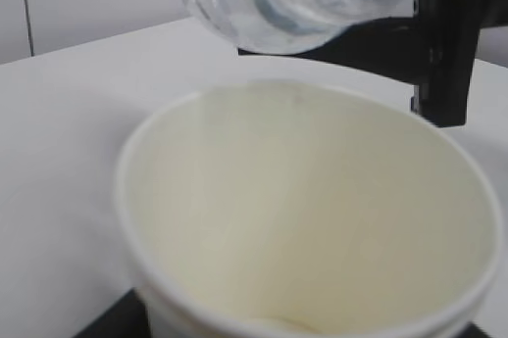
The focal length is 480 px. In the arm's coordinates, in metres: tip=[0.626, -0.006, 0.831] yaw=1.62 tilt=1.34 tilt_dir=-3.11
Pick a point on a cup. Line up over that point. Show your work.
Cup: pixel (308, 252)
Where the gripper would land: below the image
Offset right in the image ≈ 0.006 m
Offset up in the image ≈ 0.021 m
Image right, in the arm's axes = (cos(yaw), sin(yaw)) = (cos(1.62), sin(1.62)) = (-0.049, 0.999)
Image up, in the arm's axes = (-sin(yaw), cos(yaw)) = (-0.999, -0.049)
Move = offset right × image right + offset up × image up = 0.006 × (-0.049, 0.999) + 0.021 × (-0.999, -0.049) = (-0.021, 0.005) m
New position = tip + move = (0.626, -0.006) + (-0.021, 0.005) = (0.605, -0.001) m
Distance to move = √((-0.021)² + 0.005²) = 0.022 m
Lined up already (within 0.02 m)? 0.022 ≥ 0.02, so no
